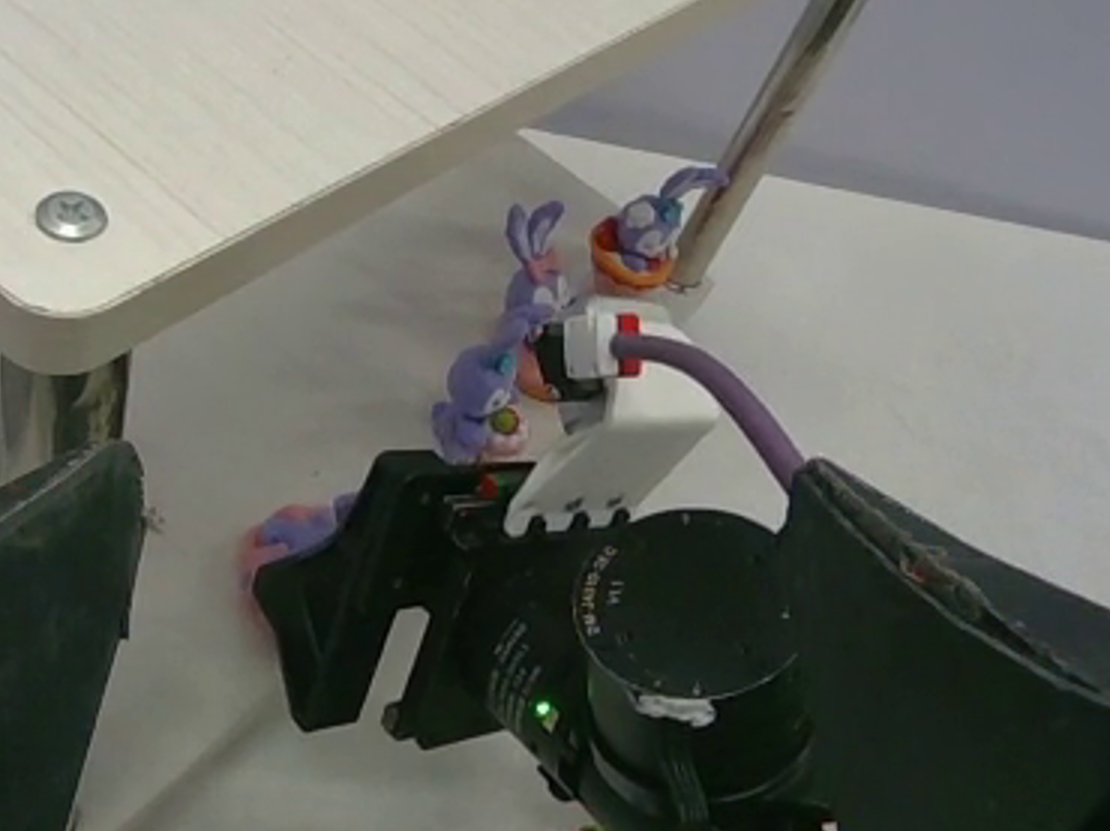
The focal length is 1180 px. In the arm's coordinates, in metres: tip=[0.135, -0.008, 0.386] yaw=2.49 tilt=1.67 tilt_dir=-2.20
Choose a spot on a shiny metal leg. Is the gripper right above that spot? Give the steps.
Shiny metal leg: pixel (46, 412)
Spot straight below the gripper: (394, 616)
Gap right in the picture: about -0.063 m
Gap up in the picture: about 0.055 m
Picture right, in the arm's axes = (cos(yaw), sin(yaw)) = (cos(2.49), sin(2.49)) = (-0.795, 0.606)
Picture up, in the arm's axes = (-sin(yaw), cos(yaw)) = (-0.606, -0.795)
Move = gap right * picture right + gap up * picture up = -0.063 * (-0.795, 0.606) + 0.055 * (-0.606, -0.795) = (0.017, -0.082) m
New position = tip + move = (0.135, -0.008) + (0.017, -0.082) = (0.152, -0.090) m
Distance to move = sqrt(0.017^2 + (-0.082)^2) = 0.084 m
Lined up (within 0.02 m)? 0.084 >= 0.02, so no
